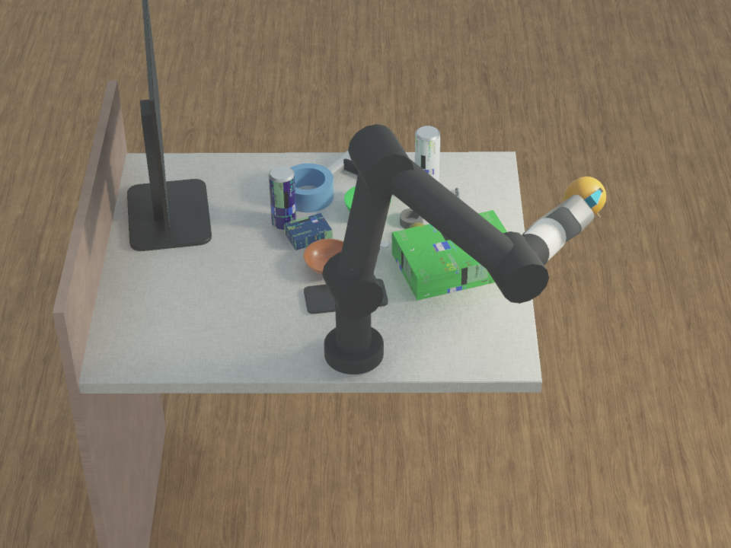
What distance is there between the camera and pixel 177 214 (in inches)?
125.95

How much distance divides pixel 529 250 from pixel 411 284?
45.5 cm

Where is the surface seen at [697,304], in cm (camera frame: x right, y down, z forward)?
(94.7, 8.6, 433.2)

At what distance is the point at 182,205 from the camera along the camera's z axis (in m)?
3.222

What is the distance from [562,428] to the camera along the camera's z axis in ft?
13.027

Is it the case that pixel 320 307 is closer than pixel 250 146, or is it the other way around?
pixel 320 307

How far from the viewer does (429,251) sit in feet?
9.925

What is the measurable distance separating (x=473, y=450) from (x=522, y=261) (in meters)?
1.427

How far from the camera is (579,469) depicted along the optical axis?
3862 millimetres

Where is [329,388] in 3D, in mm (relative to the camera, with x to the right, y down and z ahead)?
(-68, 215, 2843)

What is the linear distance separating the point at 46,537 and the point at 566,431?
4.435ft

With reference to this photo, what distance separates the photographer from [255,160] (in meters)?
3.357

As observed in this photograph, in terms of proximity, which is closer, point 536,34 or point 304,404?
point 304,404

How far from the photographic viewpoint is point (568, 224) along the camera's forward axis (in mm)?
2704

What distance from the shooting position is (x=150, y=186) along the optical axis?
3.120 m

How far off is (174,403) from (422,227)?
123.5 cm

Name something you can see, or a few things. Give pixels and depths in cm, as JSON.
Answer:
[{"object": "monitor", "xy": [180, 192], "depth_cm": 325.4}]

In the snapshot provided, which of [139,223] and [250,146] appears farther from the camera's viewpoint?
[250,146]
